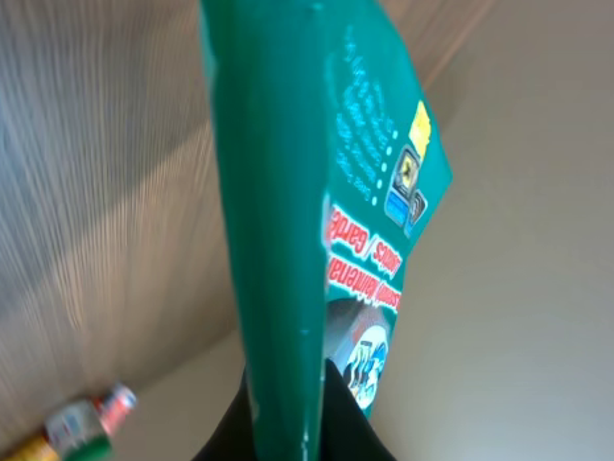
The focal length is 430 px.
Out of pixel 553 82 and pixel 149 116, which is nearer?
pixel 149 116

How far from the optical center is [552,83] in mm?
373

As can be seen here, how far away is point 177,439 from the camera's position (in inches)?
35.48

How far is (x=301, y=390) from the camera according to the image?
0.204 ft

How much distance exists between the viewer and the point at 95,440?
60.9cm

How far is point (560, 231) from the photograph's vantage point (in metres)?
0.416

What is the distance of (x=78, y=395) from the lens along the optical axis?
0.593 m

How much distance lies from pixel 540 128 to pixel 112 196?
0.365 meters

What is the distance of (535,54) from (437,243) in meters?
0.233

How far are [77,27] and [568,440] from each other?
602 mm

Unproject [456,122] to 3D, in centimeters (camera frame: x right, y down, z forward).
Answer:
(15.6, -11.3, 45.2)

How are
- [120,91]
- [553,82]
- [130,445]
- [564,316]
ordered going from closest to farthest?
1. [120,91]
2. [553,82]
3. [564,316]
4. [130,445]

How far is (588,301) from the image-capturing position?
421 millimetres

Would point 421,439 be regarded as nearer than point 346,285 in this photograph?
No

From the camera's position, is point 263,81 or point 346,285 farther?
point 346,285

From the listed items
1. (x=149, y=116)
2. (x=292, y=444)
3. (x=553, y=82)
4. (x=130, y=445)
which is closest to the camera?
(x=292, y=444)

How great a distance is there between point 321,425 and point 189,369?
97.8 cm

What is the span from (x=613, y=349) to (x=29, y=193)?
0.501 meters

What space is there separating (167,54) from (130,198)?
0.359ft

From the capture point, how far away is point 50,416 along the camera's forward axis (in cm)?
59.2

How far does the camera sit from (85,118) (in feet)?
0.635

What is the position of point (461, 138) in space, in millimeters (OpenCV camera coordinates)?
(162, -97, 454)

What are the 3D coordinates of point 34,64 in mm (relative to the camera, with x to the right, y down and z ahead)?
(-102, -63, 157)
